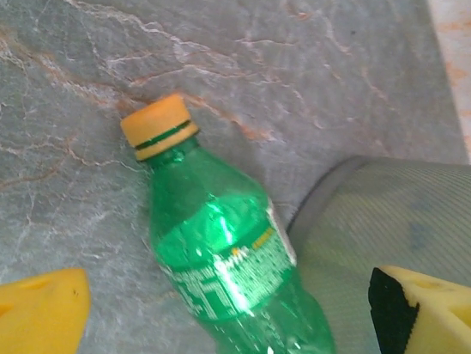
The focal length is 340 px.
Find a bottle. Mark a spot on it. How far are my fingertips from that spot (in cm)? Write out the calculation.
Where the fingertips would meet: at (226, 284), depth ≈ 9.4 cm
Bottle: at (226, 253), depth ≈ 13.9 cm
Ahead = object depth − fingertip depth = 13.9 − 9.4 = 4.5 cm
Right of the fingertips ≈ 0.1 cm
Down from the fingertips ≈ 0.4 cm
Distance = √(ahead² + right² + down²) = √(4.5² + 0.1² + 0.4²) = 4.5 cm
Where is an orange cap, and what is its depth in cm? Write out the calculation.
Position in the image: (156, 126)
Edge pixels: (127, 142), (188, 112)
Size in pixels = √((188 − 127)² + (142 − 112)²) = 68 px
Physical size ≈ 2.9 cm
Depth = focal length × physical size ÷ size in pixels = 340 × 2.9 ÷ 68 = 14.5 cm
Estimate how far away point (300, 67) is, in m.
0.23
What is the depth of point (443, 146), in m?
0.41
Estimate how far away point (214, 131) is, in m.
0.19
